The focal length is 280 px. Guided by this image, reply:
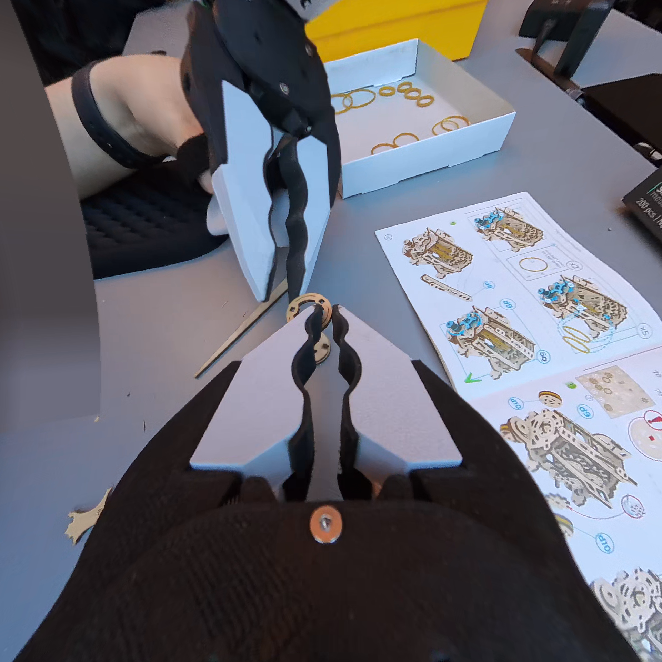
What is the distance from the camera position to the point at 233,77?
5.26 inches

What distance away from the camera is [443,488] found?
0.06 metres

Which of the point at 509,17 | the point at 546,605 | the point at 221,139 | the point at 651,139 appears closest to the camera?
the point at 546,605

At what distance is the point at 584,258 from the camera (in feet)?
0.68

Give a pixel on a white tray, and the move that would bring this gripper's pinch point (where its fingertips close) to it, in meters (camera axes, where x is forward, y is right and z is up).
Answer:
[422, 168], offset (0.109, 0.088, 0.140)

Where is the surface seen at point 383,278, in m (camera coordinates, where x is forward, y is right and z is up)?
(0.219, 0.042, 0.041)

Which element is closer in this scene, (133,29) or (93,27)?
(133,29)

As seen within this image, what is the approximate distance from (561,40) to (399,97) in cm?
24.6

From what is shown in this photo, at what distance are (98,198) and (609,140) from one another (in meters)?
0.50

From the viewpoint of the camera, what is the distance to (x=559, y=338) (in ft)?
0.59

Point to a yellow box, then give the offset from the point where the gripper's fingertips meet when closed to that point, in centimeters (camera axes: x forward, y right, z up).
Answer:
[394, 25], offset (16.2, 7.3, 33.3)

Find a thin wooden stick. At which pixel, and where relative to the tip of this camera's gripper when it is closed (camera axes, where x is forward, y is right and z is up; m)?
[237, 334], offset (0.050, -0.066, -0.016)

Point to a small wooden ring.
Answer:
(302, 304)

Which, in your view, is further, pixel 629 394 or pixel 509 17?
pixel 509 17

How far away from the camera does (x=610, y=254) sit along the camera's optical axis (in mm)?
210

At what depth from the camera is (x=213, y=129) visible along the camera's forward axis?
0.12 m

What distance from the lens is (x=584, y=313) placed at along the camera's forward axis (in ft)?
0.61

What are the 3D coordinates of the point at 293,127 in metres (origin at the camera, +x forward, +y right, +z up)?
(0.166, -0.023, 0.121)

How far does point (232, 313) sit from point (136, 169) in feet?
0.56

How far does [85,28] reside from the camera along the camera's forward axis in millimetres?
617

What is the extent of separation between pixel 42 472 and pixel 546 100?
1.829 ft

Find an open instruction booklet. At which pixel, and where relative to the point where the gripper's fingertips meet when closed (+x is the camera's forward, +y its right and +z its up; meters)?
(530, 322), offset (0.033, 0.135, -0.008)
